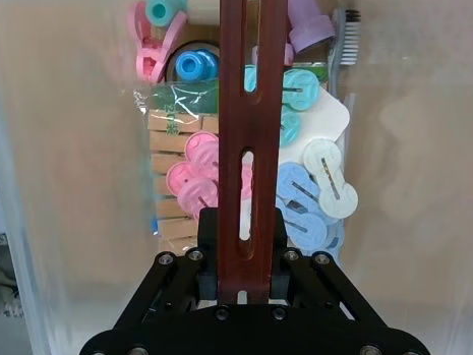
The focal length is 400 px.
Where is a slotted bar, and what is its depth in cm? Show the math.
Position in the image: (249, 116)
Opposite edges: (219, 117), (279, 118)
Span in the image = sqrt((279 - 219)**2 + (118 - 117)**2) = 60 px
Actual span ~ 1.9 cm
Distance = focal length * actual span / span in the image = 400 * 1.9 / 60 = 12.7 cm
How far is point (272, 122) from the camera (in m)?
0.130
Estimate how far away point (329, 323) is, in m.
0.119
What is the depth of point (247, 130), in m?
0.131
